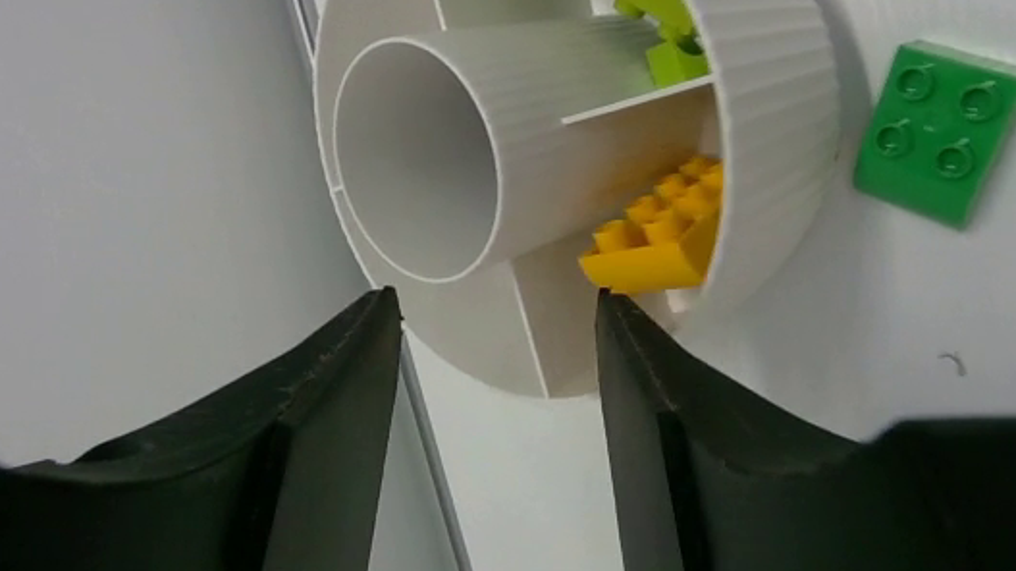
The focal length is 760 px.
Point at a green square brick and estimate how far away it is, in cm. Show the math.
Position in the image: (949, 105)
Edges: (910, 208), (969, 55)
Apparent span = √((969 − 910)² + (208 − 55)²) = 164 px
Real span ≈ 4.3 cm
Depth = focal length × real span ÷ apparent span = 760 × 4.3 ÷ 164 = 19.9 cm
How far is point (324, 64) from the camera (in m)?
0.24
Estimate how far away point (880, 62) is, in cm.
22.0
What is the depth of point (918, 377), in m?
0.24
